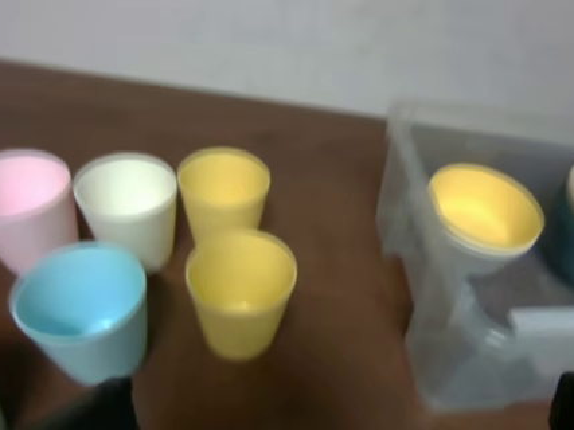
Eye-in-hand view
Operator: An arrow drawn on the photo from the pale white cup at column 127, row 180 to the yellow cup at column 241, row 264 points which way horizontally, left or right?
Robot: Right
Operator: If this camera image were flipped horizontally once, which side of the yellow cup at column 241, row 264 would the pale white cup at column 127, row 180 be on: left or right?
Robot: Right
